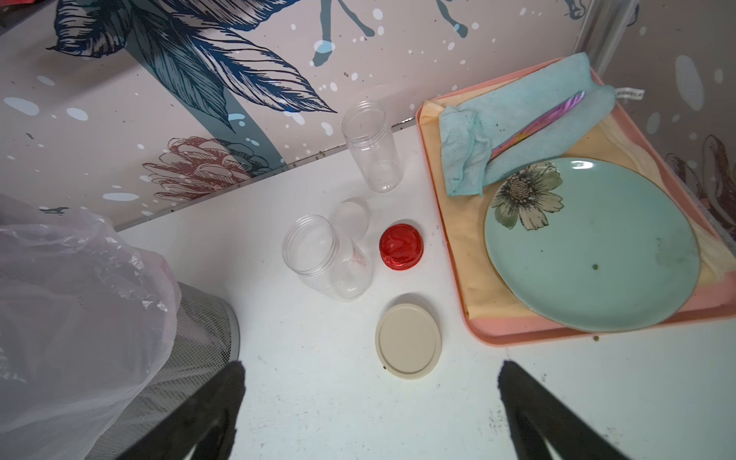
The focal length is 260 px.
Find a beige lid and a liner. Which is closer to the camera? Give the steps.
Beige lid: pixel (408, 340), depth: about 31.5 cm
Liner: pixel (79, 279), depth: about 20.7 cm
Depths: 20.7 < 31.5
Closer to the camera: liner
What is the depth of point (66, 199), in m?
0.547
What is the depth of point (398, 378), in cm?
31.3
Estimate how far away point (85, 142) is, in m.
0.451
